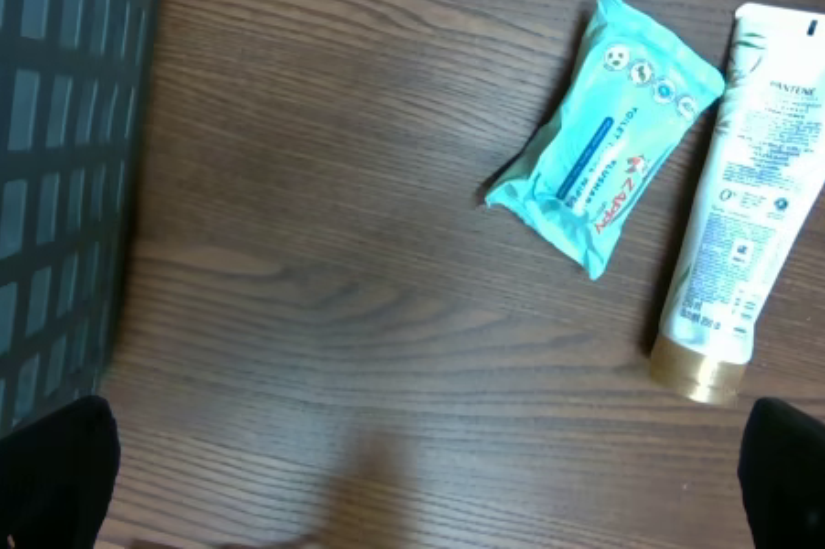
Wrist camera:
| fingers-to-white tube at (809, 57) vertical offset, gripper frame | Up 12 millimeters |
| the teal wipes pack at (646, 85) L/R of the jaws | Right |
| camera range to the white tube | 316 millimeters |
